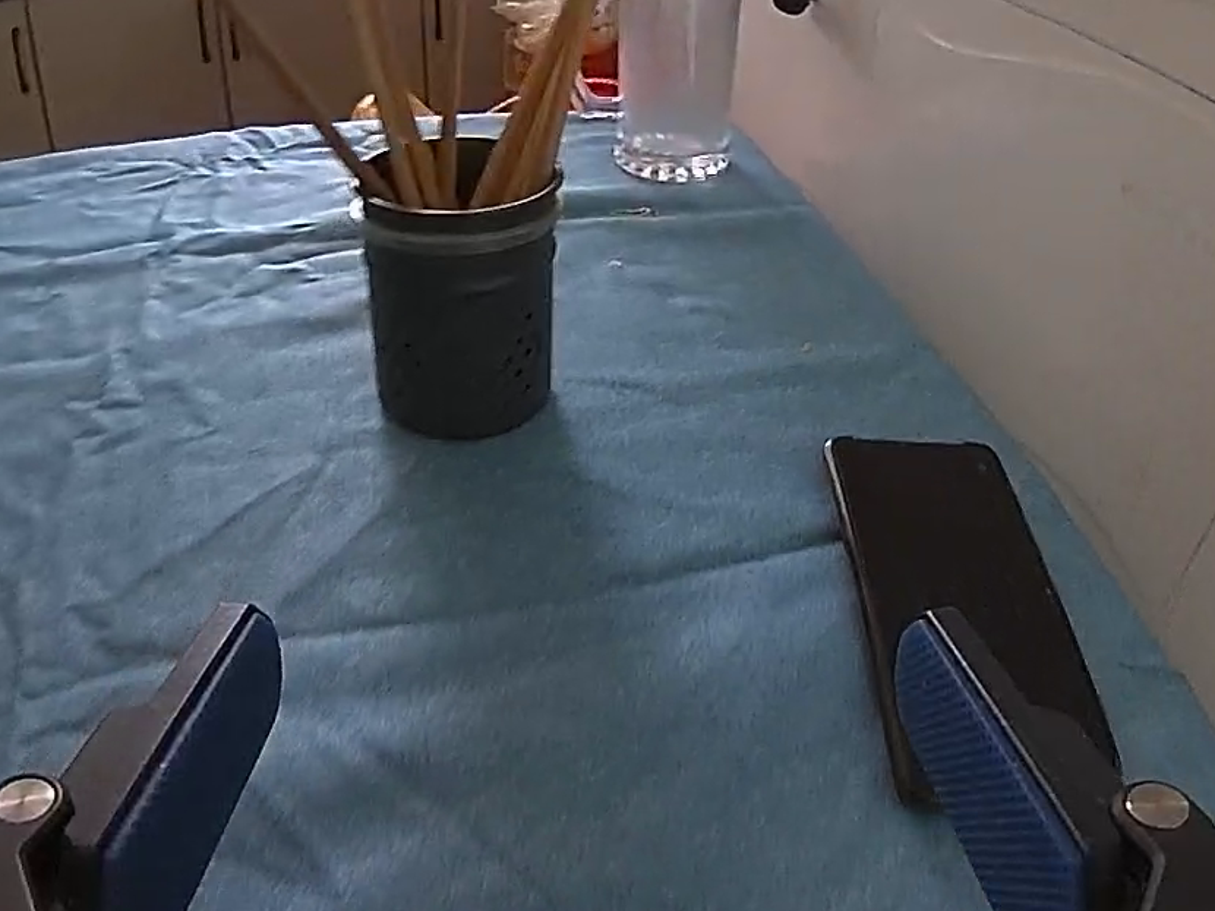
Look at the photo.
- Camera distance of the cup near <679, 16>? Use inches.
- 21 inches
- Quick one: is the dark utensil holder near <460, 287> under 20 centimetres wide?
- Yes
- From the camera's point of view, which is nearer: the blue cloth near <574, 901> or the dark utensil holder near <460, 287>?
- The blue cloth
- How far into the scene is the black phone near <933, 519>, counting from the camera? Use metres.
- 0.31 metres
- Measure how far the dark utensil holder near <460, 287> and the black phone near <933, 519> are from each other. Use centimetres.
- 19 centimetres
